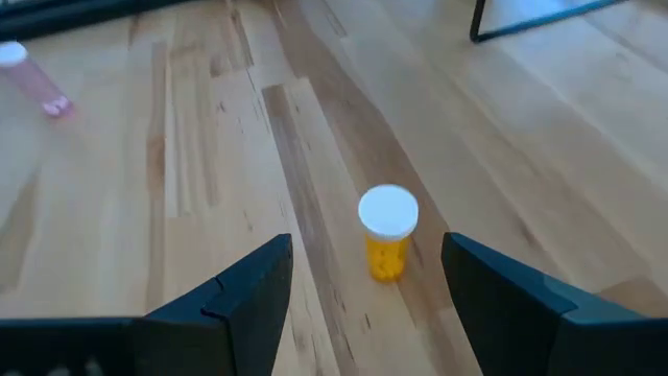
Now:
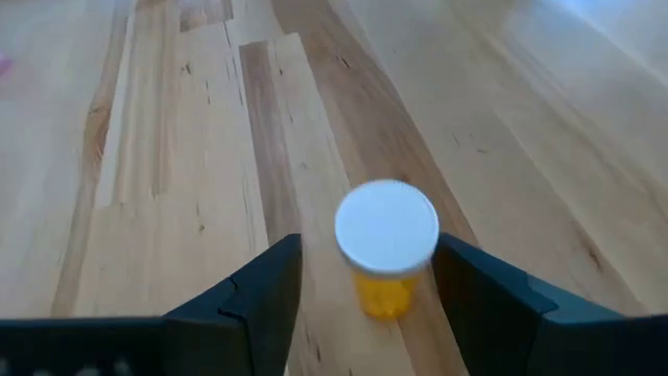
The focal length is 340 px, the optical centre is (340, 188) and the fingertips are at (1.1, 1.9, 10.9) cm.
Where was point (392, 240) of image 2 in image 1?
[393, 218]
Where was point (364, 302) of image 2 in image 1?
[372, 269]
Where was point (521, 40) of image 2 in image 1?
[477, 80]
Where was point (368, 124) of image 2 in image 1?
[367, 147]
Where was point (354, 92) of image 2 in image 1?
[354, 123]
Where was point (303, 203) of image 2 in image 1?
[323, 206]
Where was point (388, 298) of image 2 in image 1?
[389, 265]
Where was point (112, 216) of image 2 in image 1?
[180, 223]
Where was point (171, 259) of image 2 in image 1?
[231, 251]
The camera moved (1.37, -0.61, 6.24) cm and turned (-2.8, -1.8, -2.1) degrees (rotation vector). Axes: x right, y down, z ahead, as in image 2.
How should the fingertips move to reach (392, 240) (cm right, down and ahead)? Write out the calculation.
Match in image 1: (393, 218)
Lens distortion: small
Corrected for the turn = (393, 218) rotated by (2.8, 1.8, 2.1) degrees = (403, 204)
Parallax in y = 204 − 240 = -36 px
Pixels from centre = 204 − 188 = 16 px
Depth = (focal length × move down − pixels from centre × move ahead) ÷ parallax = (340 × (-0.61) − 16 × 6.24) ÷ (-36) = (-207.4 − 99.84) ÷ (-36) = -307.24 ÷ (-36) = 8.5 cm
Right of the camera = (x − centre x) × depth ÷ focal length = (392 − 340) × 8.5 ÷ 340 = 1.3 cm
Down from the camera = (y − centre y) × depth ÷ focal length = (240 − 188) × 8.5 ÷ 340 = 1.3 cm
Offset = (right, down, depth) − fingertips = (1.3, 1.3, 8.5) − (1.1, 1.9, 10.9) = (0.2, -0.6, -2.4) cm
Would the fingertips close on that exact spot? maybe
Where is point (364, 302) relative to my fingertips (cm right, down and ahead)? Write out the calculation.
Match in image 1: (372, 269)
Lens distortion: small
Corrected for the turn = (372, 269) rotated by (2.8, 1.8, 2.1) degrees = (380, 253)
Parallax in y = 253 − 302 = -49 px
Pixels from centre = 253 − 188 = 65 px
Depth = (focal length × move down − pixels from centre × move ahead) ÷ parallax = (340 × (-0.61) − 65 × 6.24) ÷ (-49) = (-207.4 − 405.6) ÷ (-49) = -613 ÷ (-49) = 12.5 cm
Right of the camera = (x − centre x) × depth ÷ focal length = (364 − 340) × 12.5 ÷ 340 = 0.9 cm
Down from the camera = (y − centre y) × depth ÷ focal length = (302 − 188) × 12.5 ÷ 340 = 4.2 cm
Offset = (right, down, depth) − fingertips = (0.9, 4.2, 12.5) − (1.1, 1.9, 10.9) = (-0.2, 2.3, 1.6) cm
Would the fingertips close on that exact spot? no
